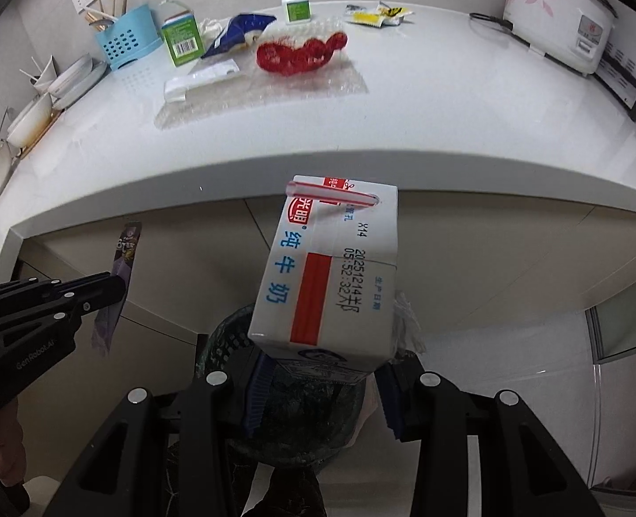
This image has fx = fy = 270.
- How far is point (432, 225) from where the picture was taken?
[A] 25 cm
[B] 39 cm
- A
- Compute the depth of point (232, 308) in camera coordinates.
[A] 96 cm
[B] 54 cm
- B
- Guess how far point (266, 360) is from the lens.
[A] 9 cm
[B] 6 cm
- A
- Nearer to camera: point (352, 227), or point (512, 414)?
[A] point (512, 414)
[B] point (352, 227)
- A
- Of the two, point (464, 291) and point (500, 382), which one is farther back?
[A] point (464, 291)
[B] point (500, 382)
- B
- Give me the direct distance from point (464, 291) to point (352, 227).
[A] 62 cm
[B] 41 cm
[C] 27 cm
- B
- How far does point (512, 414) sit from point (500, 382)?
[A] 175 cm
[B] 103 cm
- B
